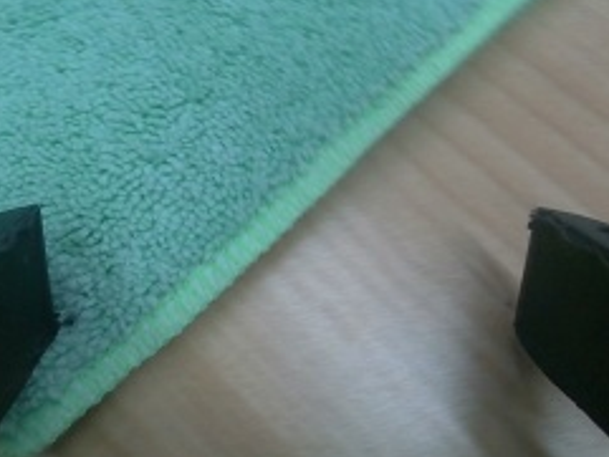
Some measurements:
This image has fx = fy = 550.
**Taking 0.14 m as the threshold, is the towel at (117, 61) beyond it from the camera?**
No.

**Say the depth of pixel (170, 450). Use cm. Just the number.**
9.2

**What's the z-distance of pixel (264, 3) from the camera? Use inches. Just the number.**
4.5

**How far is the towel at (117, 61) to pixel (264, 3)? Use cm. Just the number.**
3.4

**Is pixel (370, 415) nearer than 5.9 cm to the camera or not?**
No.

